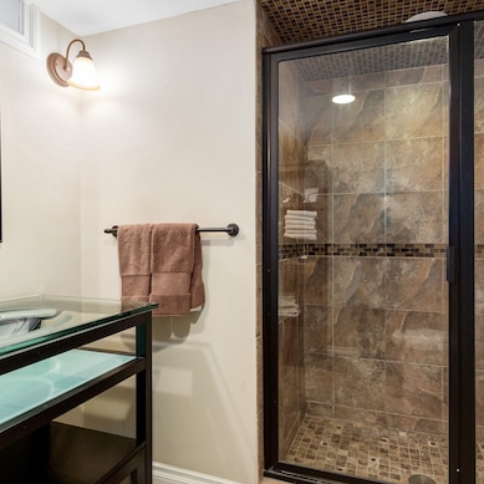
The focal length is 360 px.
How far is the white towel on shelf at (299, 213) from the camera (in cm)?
179.3
